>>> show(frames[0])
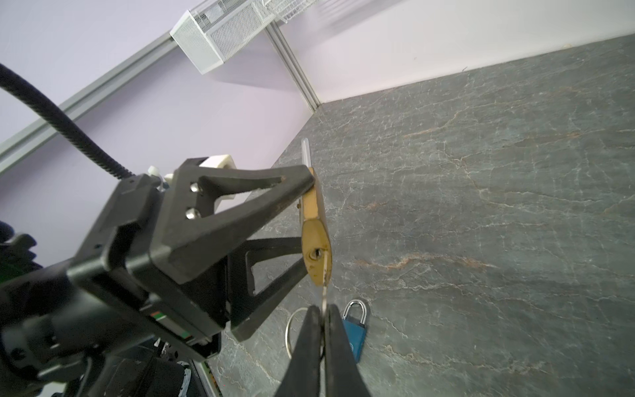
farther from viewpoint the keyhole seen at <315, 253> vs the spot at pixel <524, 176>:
The spot at pixel <524, 176>
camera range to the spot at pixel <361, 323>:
10.8 inches
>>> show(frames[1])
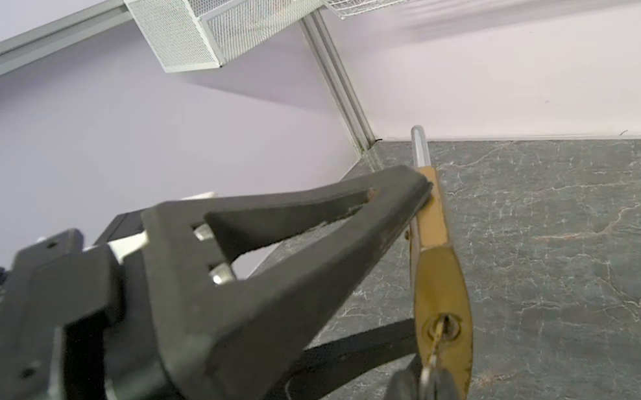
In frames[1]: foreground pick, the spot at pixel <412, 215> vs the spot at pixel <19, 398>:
The spot at pixel <19, 398>
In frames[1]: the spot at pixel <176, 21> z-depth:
22.1 inches
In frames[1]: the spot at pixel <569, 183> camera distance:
19.9 inches
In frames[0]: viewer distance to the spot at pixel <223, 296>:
5.6 inches
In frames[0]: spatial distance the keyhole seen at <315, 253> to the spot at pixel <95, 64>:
25.6 inches
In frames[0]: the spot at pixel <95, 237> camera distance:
3.7 inches
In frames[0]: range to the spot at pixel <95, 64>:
18.5 inches
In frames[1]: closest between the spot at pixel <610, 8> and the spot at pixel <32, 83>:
The spot at pixel <610, 8>
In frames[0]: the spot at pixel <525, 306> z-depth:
8.4 inches
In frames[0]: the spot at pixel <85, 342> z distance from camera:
4.1 inches
